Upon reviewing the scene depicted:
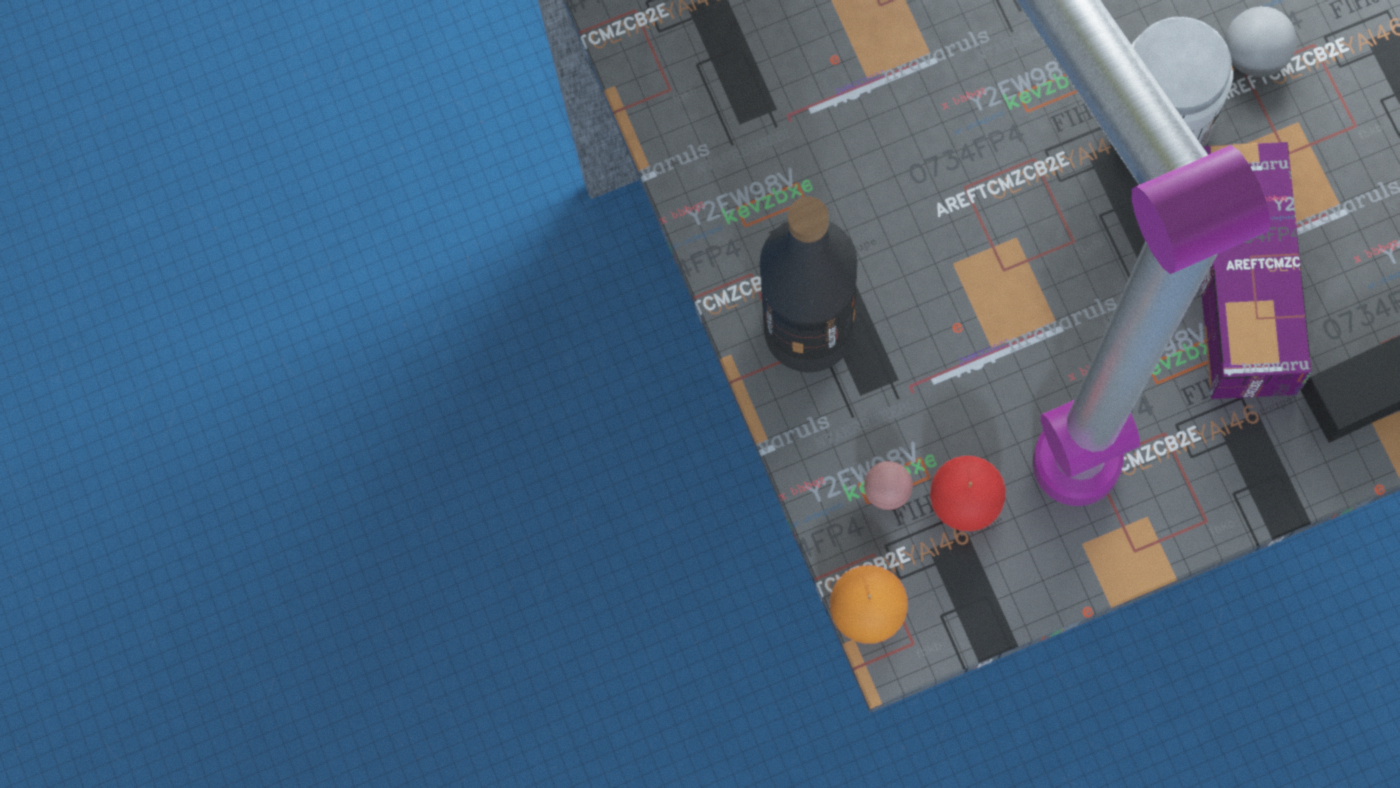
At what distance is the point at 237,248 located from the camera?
303.2 cm

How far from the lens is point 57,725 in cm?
290.1

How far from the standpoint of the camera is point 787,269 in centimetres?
201.2

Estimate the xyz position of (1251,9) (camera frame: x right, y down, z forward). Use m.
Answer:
(0.467, -0.325, 2.237)

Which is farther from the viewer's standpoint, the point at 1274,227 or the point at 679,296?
the point at 679,296

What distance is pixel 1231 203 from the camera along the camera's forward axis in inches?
58.73

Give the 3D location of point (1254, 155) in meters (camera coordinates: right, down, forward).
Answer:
(0.457, -0.196, 2.176)

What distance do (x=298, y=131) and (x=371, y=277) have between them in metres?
0.200

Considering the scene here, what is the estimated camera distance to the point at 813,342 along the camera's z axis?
213.1 cm

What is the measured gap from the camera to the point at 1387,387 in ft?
7.055

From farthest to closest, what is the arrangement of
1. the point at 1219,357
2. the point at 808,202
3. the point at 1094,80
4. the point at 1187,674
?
the point at 1187,674 → the point at 1219,357 → the point at 808,202 → the point at 1094,80

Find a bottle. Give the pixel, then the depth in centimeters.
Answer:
(808, 289), 202.1 centimeters

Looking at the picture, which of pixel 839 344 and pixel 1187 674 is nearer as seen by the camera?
pixel 839 344

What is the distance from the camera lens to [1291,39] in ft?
7.302

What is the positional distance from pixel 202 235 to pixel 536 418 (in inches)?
17.61

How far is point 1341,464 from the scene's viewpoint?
85.88 inches

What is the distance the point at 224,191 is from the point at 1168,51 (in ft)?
4.278

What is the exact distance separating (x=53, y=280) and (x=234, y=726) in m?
0.563
